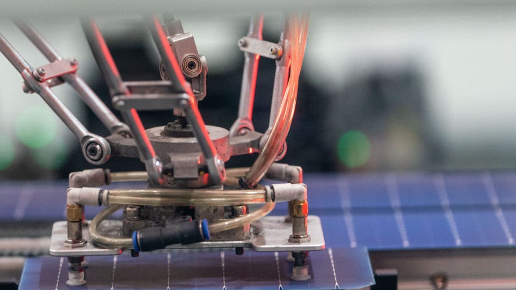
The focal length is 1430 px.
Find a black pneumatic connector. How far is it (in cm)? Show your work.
Pixel: (171, 235)
Endpoints: (133, 241), (208, 229)
Size in the image = √((208 - 133)² + (241 - 229)²) = 76 px
Actual size ≈ 3.2 cm
Depth = focal length × actual size / size in the image = 1430 × 3.2 / 76 = 60.2 cm
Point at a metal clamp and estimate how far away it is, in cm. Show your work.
Pixel: (55, 70)
Endpoints: (33, 75), (77, 63)
Size in the image = √((77 - 33)² + (75 - 63)²) = 46 px
Actual size ≈ 2.1 cm
Depth = focal length × actual size / size in the image = 1430 × 2.1 / 46 = 65.3 cm
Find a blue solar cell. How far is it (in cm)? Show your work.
Pixel: (200, 274)
Endpoints: (22, 276), (370, 268)
Size in the image = √((370 - 22)² + (276 - 268)²) = 348 px
Actual size ≈ 16.0 cm
Depth = focal length × actual size / size in the image = 1430 × 16.0 / 348 = 65.7 cm
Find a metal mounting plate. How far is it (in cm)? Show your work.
Pixel: (258, 238)
Endpoints: (51, 242), (322, 234)
Size in the image = √((322 - 51)² + (242 - 234)²) = 271 px
Actual size ≈ 12.2 cm
Depth = focal length × actual size / size in the image = 1430 × 12.2 / 271 = 64.4 cm
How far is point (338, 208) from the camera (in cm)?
82.9
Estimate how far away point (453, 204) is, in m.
0.832
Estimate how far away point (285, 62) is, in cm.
66.2
